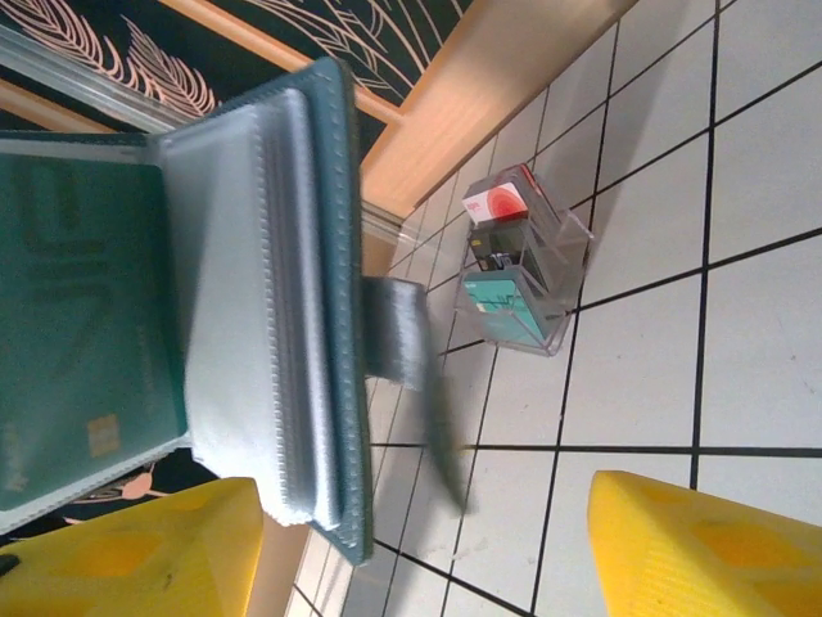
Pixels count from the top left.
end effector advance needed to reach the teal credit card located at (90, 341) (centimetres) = 4.9
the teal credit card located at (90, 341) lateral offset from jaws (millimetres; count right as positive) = -88
